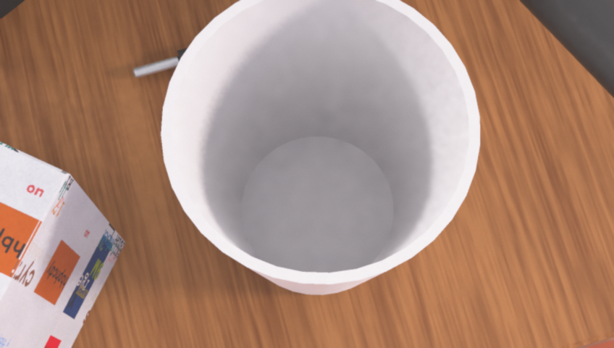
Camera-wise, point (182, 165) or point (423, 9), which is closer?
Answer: Point (182, 165)
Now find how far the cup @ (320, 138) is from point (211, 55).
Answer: Approximately 9.4 cm
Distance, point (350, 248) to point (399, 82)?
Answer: Approximately 7.4 cm
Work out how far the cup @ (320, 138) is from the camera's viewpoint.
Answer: Approximately 38.8 cm
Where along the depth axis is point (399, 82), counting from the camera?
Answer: Approximately 32.8 cm
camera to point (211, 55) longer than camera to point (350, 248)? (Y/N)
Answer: N
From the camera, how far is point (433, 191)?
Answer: Approximately 32.0 cm
